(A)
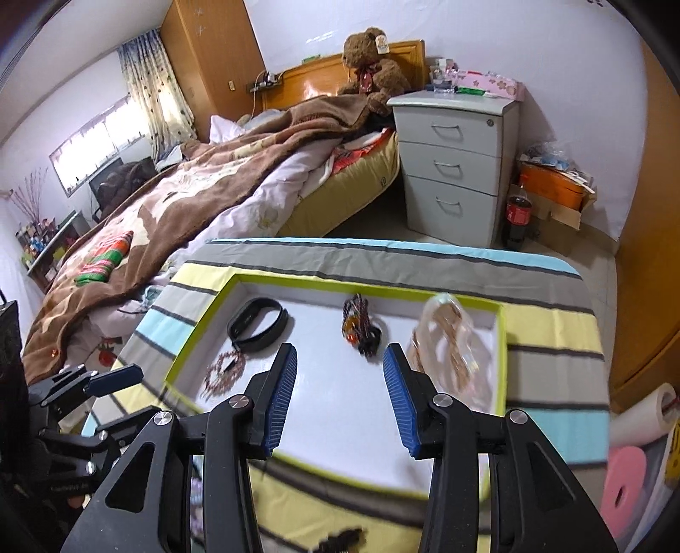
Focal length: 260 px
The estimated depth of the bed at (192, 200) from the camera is 743 mm.
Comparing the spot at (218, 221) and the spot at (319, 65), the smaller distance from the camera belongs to the spot at (218, 221).
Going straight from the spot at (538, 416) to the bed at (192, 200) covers 964 mm.
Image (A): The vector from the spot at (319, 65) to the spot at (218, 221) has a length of 1374 mm.
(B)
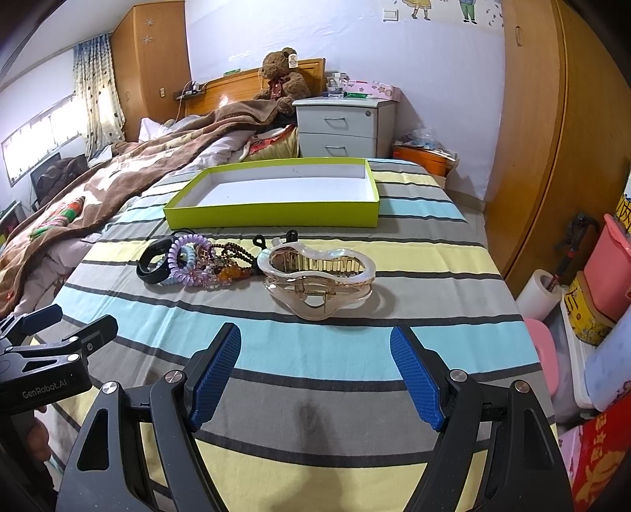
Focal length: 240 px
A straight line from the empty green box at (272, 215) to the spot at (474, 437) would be 268 mm long.
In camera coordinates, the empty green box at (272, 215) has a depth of 272 mm.
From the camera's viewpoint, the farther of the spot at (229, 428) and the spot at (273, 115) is the spot at (273, 115).
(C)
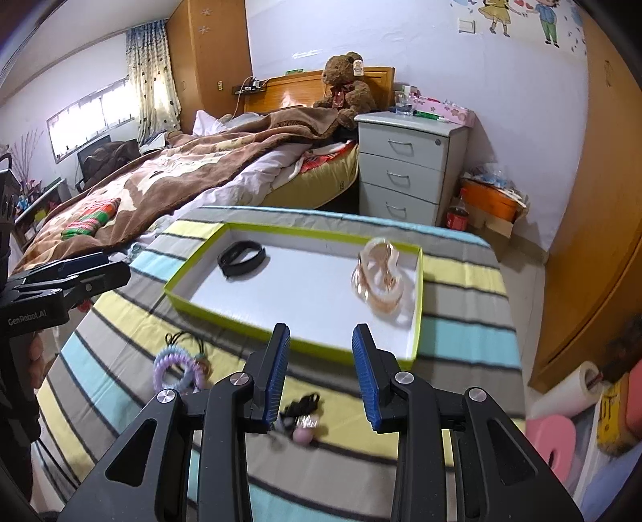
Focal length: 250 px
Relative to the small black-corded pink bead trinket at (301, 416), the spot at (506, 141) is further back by 663 mm.
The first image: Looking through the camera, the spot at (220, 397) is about 215 mm away.
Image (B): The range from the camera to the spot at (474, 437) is 43 mm.
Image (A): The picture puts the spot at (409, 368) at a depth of 96 mm.
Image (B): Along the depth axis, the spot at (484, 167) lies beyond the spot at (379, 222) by 804 mm.
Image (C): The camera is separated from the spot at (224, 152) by 1058 mm.
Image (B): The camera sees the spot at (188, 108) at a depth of 1732 mm.
